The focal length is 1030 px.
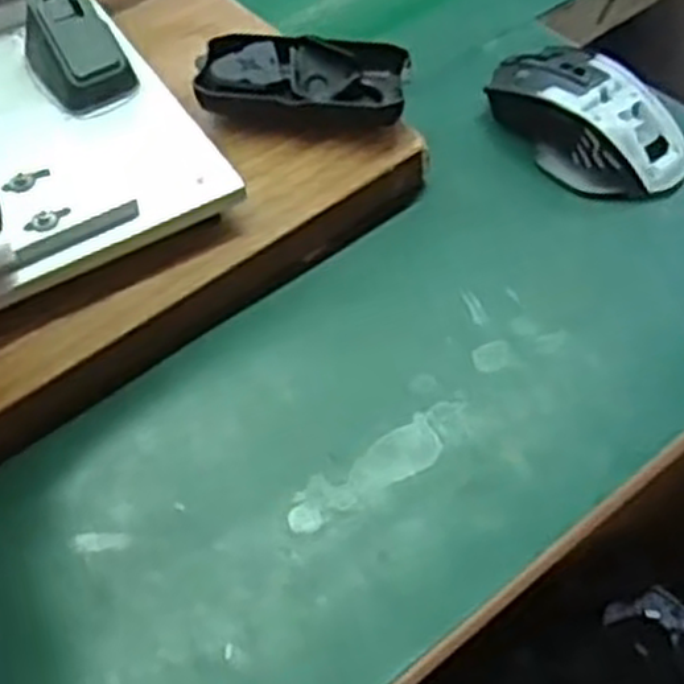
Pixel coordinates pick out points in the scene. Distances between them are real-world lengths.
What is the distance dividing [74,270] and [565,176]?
0.261 m

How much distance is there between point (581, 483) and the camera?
0.452m

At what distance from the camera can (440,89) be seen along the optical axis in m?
0.591

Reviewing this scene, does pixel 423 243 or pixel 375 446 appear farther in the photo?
pixel 423 243

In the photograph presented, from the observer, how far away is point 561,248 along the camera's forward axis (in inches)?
20.54

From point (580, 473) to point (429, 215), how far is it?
0.156m

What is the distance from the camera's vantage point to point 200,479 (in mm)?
445

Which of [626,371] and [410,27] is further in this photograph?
[410,27]

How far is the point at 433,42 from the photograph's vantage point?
2.008 feet

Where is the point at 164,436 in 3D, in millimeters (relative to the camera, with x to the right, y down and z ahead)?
(-79, 42, 457)

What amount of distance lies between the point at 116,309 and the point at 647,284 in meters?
0.257

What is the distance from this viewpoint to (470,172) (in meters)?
0.554

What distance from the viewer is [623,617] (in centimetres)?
83.3

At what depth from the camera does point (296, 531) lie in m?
0.432

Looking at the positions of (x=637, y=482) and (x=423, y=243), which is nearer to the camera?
(x=637, y=482)

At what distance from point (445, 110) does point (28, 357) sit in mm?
276

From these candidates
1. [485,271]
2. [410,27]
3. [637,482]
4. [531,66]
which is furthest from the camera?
[410,27]

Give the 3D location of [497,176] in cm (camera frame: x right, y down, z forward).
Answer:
(8.3, -8.9, 55.3)

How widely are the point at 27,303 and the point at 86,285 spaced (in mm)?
28

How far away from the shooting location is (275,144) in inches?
20.64

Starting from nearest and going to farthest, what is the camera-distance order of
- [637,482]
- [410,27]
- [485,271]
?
[637,482], [485,271], [410,27]

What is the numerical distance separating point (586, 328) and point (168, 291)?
0.649 feet

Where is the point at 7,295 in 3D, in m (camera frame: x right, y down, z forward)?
(-0.149, -0.021, 0.448)
